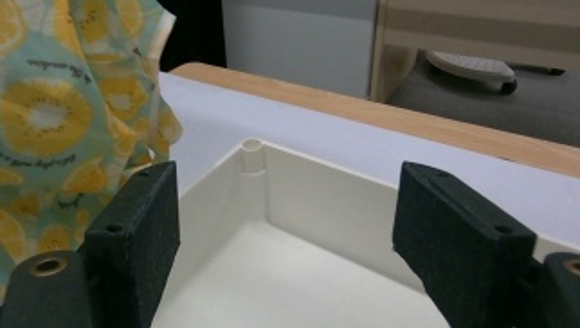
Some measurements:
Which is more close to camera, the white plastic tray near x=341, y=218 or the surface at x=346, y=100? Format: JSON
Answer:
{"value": "white plastic tray near x=341, y=218"}
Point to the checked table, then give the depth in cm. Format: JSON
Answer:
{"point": null, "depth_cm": null}
